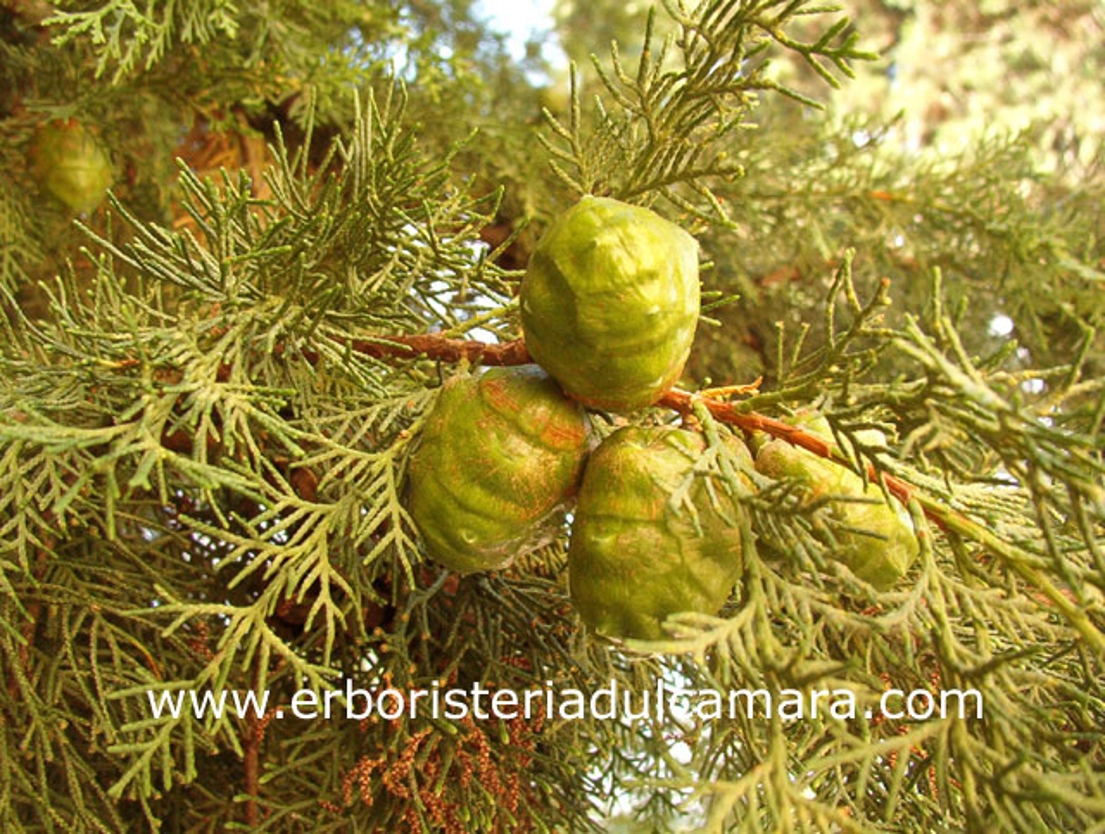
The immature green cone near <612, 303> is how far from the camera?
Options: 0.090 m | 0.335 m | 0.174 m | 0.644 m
0.174 m
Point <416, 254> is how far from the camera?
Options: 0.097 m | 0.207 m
0.207 m
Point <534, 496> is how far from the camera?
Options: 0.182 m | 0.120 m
0.182 m
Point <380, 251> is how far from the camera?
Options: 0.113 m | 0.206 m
0.206 m
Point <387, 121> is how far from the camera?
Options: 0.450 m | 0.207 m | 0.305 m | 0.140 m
0.207 m
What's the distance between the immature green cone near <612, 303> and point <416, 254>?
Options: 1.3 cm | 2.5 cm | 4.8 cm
4.8 cm
